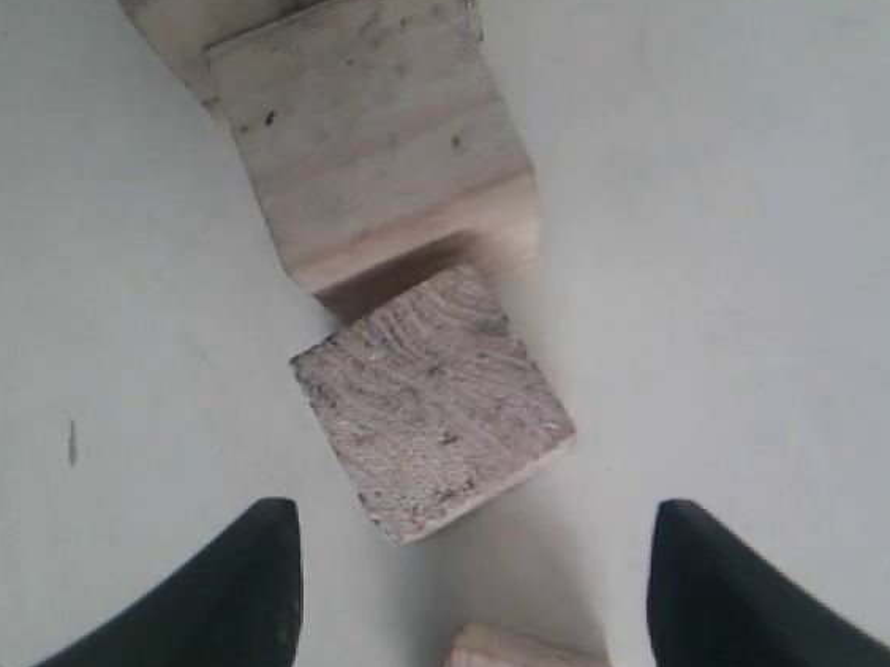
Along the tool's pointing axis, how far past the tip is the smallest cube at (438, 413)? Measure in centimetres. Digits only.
5.6

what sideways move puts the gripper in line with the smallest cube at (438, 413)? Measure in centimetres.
0.7 to the left

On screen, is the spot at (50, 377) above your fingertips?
yes

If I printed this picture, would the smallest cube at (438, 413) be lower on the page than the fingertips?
no

